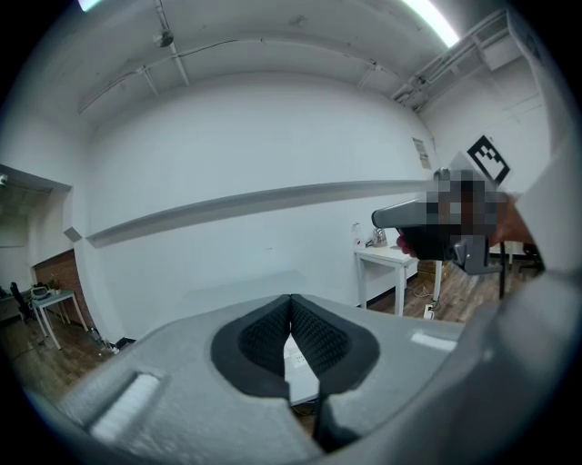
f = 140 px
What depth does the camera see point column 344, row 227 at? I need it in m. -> 1.375 metres
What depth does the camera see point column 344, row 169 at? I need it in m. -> 1.231 metres
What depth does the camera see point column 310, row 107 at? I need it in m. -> 1.189 metres
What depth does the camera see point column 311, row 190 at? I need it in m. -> 1.324 metres
